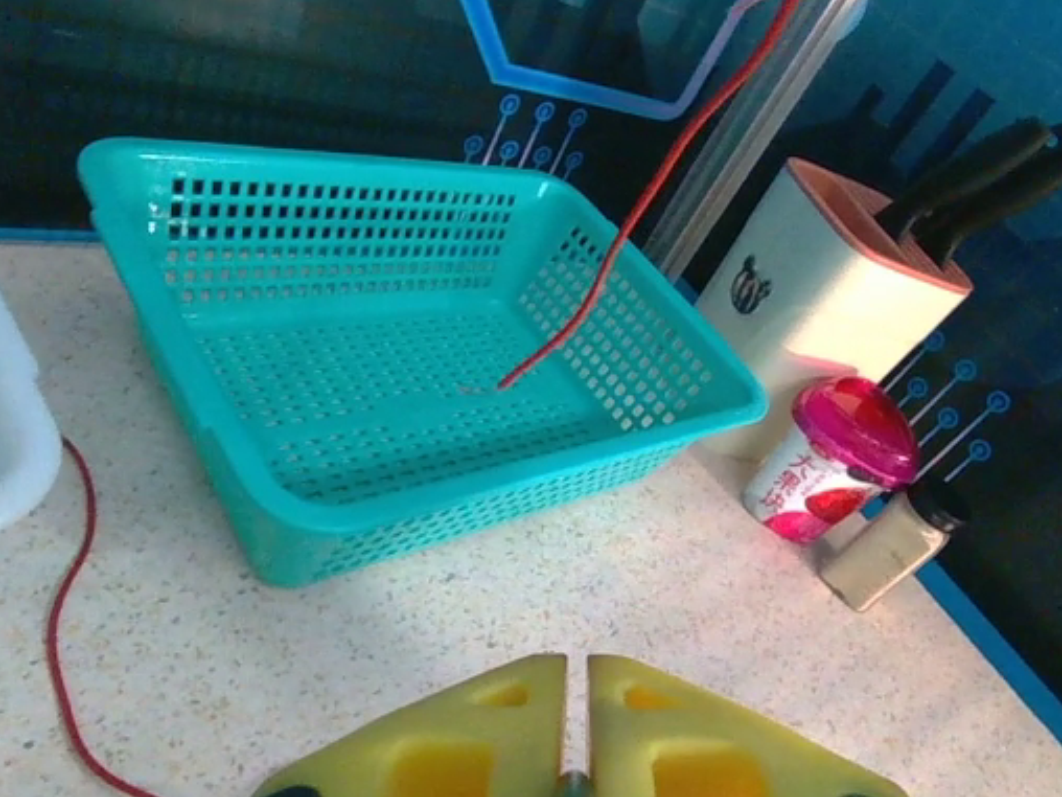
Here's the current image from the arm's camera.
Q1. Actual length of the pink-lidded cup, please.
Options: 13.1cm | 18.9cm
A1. 13.1cm

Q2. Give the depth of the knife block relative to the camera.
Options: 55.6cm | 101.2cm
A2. 55.6cm

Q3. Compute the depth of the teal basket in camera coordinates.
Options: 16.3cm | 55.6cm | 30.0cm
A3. 55.6cm

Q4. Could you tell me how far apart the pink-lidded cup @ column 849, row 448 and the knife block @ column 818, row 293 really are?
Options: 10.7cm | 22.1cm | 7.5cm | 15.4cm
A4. 10.7cm

